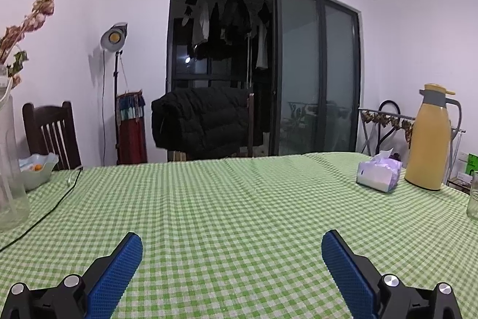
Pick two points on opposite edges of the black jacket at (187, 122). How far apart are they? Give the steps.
True span ≈ 50.4 cm
Opposite edges: (152, 123), (248, 122)
Span in pixels = √((248 − 152)² + (123 − 122)²) = 96 px
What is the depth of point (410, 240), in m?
0.266
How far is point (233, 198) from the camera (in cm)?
43.9
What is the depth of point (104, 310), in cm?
6.2
